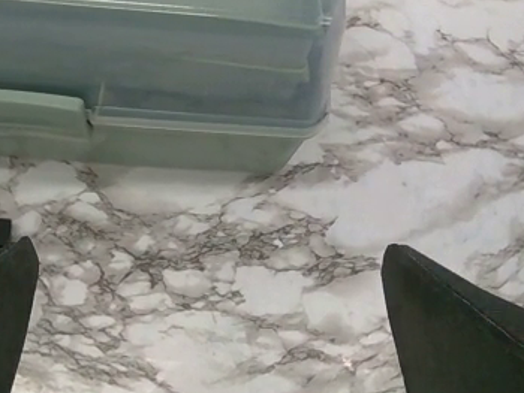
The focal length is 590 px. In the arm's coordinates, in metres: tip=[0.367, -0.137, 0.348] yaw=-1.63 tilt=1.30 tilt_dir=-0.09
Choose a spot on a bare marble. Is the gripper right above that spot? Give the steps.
Bare marble: pixel (208, 386)
Where the gripper would land: (177, 386)
Error right in the image ≈ 0.024 m
Error up in the image ≈ 0.001 m
Image right, in the arm's axes = (cos(yaw), sin(yaw)) = (cos(-1.63), sin(-1.63)) = (-0.059, -0.998)
Image up, in the arm's axes = (-sin(yaw), cos(yaw)) = (0.998, -0.059)
Move = error right · image right + error up · image up = 0.024 · (-0.059, -0.998) + 0.001 · (0.998, -0.059) = (0.000, -0.024) m
Target = tip + move = (0.367, -0.137) + (0.000, -0.024) = (0.367, -0.161) m
Length of the move = √(0.000² + (-0.024)²) = 0.024 m
Lined up (within 0.02 m)? 0.024 ≥ 0.02, so no
